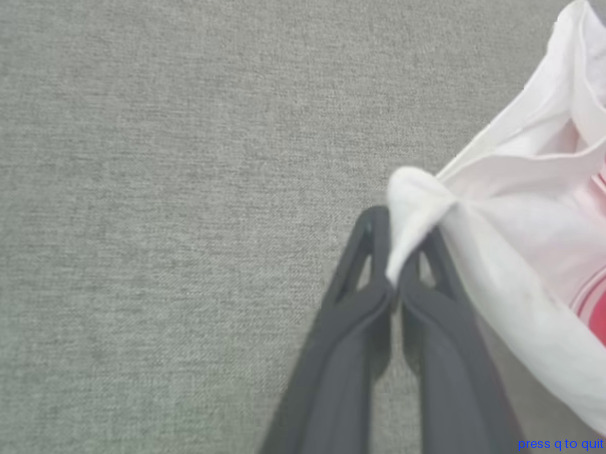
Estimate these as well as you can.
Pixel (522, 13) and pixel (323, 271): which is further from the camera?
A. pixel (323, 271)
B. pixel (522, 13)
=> B. pixel (522, 13)
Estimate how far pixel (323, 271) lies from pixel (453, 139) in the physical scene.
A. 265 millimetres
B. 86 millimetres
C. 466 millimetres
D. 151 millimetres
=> B. 86 millimetres
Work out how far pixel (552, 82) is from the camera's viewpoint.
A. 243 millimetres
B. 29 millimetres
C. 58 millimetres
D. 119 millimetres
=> D. 119 millimetres
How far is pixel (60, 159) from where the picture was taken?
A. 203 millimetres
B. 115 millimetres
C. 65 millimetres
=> A. 203 millimetres
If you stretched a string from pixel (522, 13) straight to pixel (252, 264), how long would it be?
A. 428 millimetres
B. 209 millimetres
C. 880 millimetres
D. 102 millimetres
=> B. 209 millimetres
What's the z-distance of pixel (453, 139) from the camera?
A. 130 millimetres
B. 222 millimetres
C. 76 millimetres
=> B. 222 millimetres
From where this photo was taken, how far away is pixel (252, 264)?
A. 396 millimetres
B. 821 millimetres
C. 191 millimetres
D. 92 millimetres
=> C. 191 millimetres
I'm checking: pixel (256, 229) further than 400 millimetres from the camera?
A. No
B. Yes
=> A. No
